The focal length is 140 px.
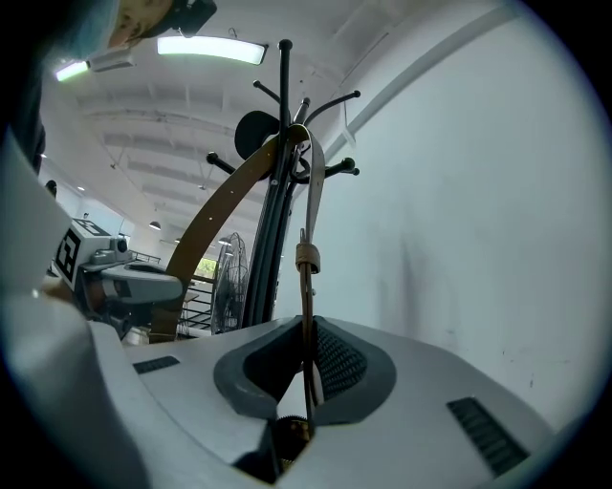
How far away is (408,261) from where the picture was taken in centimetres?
35.3

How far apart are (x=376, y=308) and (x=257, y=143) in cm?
55.6

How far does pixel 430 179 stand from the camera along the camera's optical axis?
1.081 feet

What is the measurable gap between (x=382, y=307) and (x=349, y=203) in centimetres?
49.3

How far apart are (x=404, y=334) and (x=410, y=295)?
10.5cm

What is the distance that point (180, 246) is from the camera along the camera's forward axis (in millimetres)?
163

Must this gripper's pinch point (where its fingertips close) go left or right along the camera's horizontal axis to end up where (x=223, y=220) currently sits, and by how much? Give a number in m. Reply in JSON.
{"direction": "left", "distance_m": 0.115}

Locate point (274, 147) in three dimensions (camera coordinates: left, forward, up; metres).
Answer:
(0.059, 0.231, 0.175)

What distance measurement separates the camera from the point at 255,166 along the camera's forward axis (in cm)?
21.0

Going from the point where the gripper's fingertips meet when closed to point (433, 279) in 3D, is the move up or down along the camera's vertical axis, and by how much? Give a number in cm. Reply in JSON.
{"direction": "down", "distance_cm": 3.4}

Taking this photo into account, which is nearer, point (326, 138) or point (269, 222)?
point (269, 222)

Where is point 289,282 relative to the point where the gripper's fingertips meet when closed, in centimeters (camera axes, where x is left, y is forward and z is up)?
(14.5, 108.0, -27.1)

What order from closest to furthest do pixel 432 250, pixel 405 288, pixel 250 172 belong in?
pixel 250 172
pixel 432 250
pixel 405 288

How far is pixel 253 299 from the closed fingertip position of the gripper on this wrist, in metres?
0.112

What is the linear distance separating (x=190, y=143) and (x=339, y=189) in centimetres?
371.7

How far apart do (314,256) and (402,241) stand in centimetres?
39.3

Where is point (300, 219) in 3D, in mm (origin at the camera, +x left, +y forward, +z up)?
(63, 1353, 234)

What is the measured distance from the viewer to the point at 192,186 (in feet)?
11.490

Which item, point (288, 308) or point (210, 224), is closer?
point (210, 224)

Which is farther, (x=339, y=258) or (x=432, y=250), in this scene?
(x=339, y=258)

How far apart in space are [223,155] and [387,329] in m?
3.949

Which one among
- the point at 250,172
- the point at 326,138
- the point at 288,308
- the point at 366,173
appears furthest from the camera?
the point at 326,138

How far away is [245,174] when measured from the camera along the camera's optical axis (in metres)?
0.199

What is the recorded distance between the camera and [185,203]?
413.7 centimetres

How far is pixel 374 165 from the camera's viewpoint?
0.575m

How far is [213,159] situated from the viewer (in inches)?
8.09

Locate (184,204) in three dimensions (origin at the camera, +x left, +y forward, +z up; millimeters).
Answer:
(4424, 4161, 1401)
